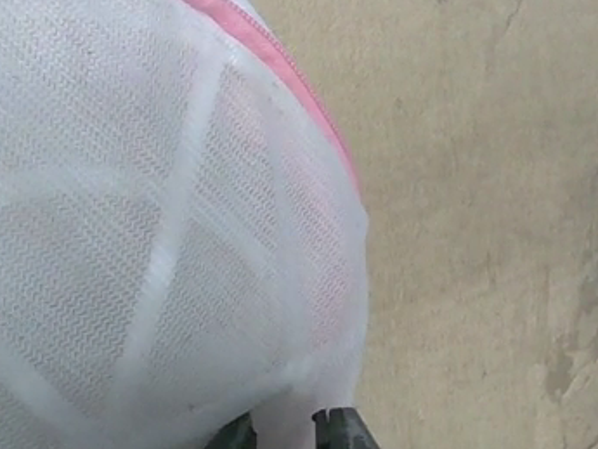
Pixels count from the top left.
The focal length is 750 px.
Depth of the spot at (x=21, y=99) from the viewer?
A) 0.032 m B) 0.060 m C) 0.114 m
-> C
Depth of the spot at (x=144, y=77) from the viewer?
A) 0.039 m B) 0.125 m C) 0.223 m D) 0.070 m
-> B
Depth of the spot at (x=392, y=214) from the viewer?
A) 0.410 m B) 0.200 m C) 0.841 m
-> B
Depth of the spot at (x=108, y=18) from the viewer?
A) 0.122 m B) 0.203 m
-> A
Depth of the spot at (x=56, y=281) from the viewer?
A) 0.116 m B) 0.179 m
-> A
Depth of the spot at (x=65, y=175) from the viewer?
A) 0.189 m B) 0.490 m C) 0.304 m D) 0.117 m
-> D
